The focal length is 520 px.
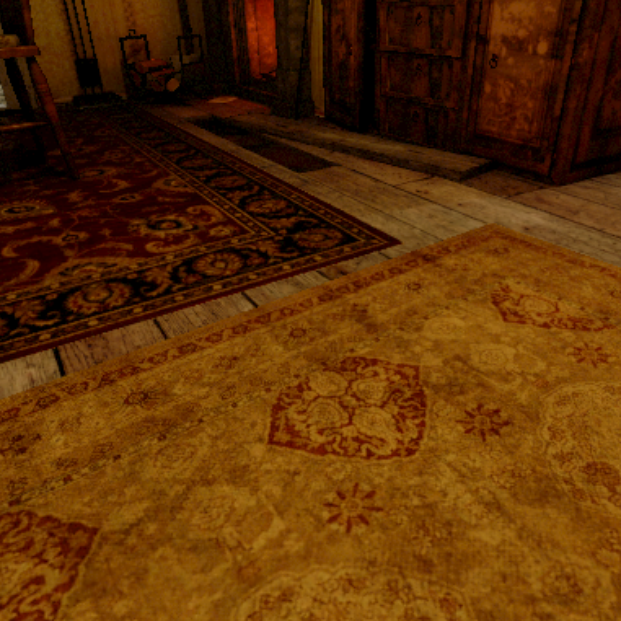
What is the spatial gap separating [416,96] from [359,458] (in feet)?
7.61

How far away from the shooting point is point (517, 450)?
90 cm

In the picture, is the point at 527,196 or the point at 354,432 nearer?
the point at 354,432

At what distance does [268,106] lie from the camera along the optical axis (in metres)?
3.99

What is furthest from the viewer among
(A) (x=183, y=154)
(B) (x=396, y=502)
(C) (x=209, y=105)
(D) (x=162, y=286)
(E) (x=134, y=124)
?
(C) (x=209, y=105)

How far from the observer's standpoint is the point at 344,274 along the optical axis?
1526 mm

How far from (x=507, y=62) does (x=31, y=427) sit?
7.26 feet

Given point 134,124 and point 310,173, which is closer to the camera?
point 310,173

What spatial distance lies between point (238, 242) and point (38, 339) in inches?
27.2

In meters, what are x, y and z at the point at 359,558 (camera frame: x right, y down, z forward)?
(0.07, 0.35, 0.74)

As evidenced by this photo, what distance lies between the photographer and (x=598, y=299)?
4.35 ft

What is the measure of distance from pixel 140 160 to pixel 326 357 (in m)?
1.97

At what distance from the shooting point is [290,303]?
4.46 feet

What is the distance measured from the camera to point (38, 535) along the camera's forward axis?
31.4 inches

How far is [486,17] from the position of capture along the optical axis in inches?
86.6

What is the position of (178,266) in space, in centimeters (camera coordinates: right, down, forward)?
(-40, -14, 159)

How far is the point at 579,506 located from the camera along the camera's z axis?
0.80 m

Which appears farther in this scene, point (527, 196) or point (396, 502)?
point (527, 196)

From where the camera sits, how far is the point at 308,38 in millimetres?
3431

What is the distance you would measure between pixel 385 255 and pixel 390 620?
3.69 feet

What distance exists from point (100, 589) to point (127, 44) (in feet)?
15.3

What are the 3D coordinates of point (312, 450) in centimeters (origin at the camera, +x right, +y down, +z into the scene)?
(0, 24, 92)

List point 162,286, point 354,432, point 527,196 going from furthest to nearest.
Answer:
point 527,196, point 162,286, point 354,432
